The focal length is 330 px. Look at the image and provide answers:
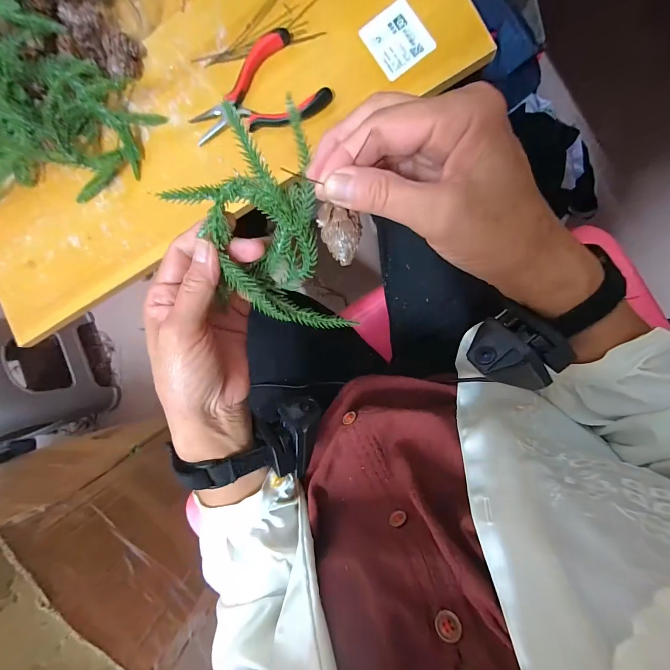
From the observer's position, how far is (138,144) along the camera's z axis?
352mm

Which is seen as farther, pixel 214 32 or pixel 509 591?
pixel 214 32

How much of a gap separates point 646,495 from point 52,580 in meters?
0.603

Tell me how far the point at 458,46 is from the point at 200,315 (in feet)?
1.085

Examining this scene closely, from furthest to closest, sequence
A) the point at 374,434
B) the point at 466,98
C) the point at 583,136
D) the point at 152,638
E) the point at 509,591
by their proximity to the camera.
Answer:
the point at 583,136
the point at 152,638
the point at 374,434
the point at 509,591
the point at 466,98

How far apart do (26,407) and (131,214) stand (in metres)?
0.781

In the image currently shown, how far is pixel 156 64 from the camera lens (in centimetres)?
35.0

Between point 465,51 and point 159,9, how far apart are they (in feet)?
1.052

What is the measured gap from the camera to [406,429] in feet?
0.840

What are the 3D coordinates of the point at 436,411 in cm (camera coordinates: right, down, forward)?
(8.4, 6.3, 26.8)

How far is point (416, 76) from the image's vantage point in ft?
0.995

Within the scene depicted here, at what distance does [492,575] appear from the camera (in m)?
0.164

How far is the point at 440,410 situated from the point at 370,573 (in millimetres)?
128

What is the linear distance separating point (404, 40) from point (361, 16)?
0.048 metres

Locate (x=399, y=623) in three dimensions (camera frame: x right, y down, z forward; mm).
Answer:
(34, 151, 171)

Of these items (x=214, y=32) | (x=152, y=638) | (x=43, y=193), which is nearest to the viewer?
(x=214, y=32)

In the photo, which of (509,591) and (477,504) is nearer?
(509,591)

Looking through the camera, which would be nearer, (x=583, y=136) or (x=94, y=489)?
(x=94, y=489)

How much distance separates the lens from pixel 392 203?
15.1cm

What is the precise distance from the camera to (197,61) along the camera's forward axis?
0.340m

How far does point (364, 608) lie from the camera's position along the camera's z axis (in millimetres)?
178

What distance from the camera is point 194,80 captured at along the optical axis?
13.41 inches

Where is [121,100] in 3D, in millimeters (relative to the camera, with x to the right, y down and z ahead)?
(-234, -257, 357)
